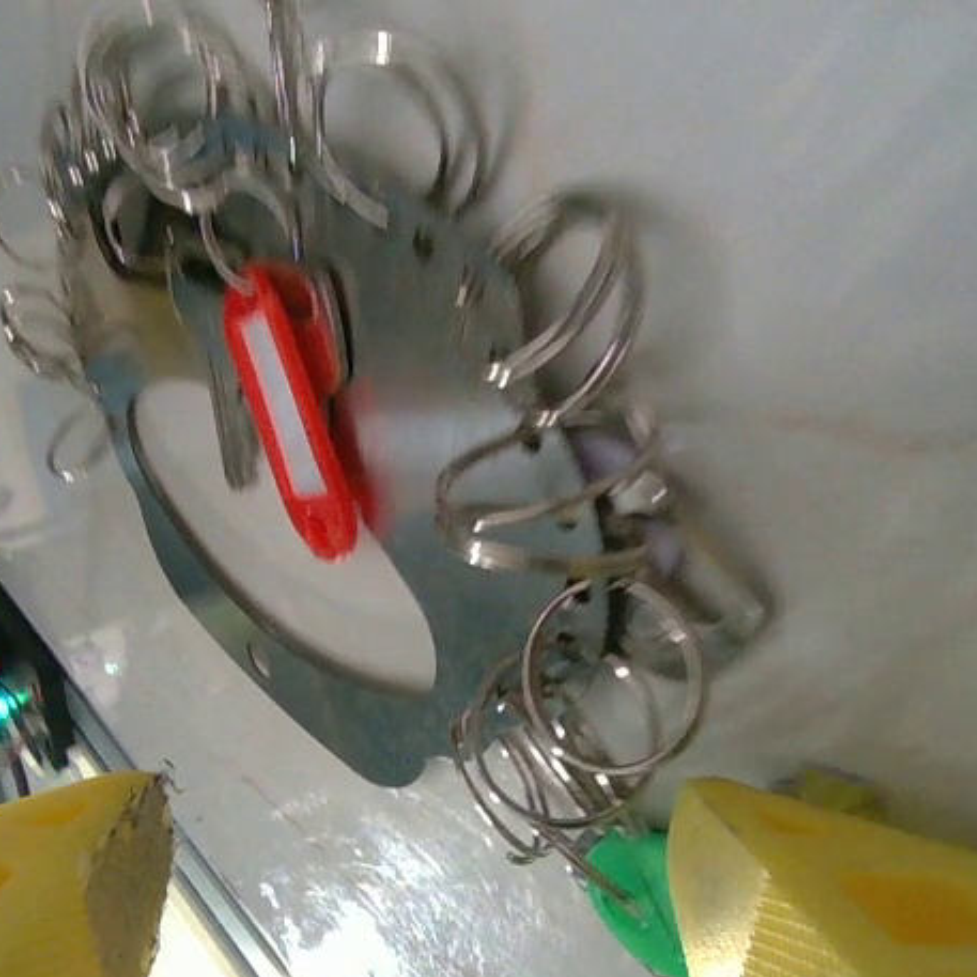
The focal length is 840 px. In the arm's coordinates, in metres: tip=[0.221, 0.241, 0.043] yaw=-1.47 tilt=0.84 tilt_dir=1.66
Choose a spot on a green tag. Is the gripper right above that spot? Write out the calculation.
Green tag: pixel (638, 898)
Spot straight below the gripper: (584, 703)
Error right in the picture ≈ 0.011 m
Error up in the picture ≈ -0.026 m
Picture right, in the arm's axes = (cos(yaw), sin(yaw)) = (cos(-1.47), sin(-1.47)) = (0.101, -0.995)
Picture up, in the arm's axes = (-sin(yaw), cos(yaw)) = (0.995, 0.101)
Move = error right · picture right + error up · picture up = 0.011 · (0.101, -0.995) + (-0.026) · (0.995, 0.101) = (-0.025, -0.014) m
Goal = tip + move = (0.221, 0.241) + (-0.025, -0.014) = (0.196, 0.227) m
Distance to move = √((-0.025)² + (-0.014)²) = 0.029 m
Lined up (within 0.02 m)? 0.029 ≥ 0.02, so no
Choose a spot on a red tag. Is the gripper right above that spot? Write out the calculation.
Red tag: pixel (289, 407)
Spot straight below the gripper: (584, 703)
Error right in the picture ≈ -0.056 m
Error up in the picture ≈ 0.028 m
Picture right, in the arm's axes = (cos(yaw), sin(yaw)) = (cos(-1.47), sin(-1.47)) = (0.101, -0.995)
Picture up, in the arm's axes = (-sin(yaw), cos(yaw)) = (0.995, 0.101)
Move = error right · picture right + error up · picture up = -0.056 · (0.101, -0.995) + 0.028 · (0.995, 0.101) = (0.022, 0.059) m
Goal = tip + move = (0.221, 0.241) + (0.022, 0.059) = (0.243, 0.300) m
Distance to move = √(0.022² + 0.059²) = 0.063 m
Lined up (within 0.02 m)? 0.063 ≥ 0.02, so no
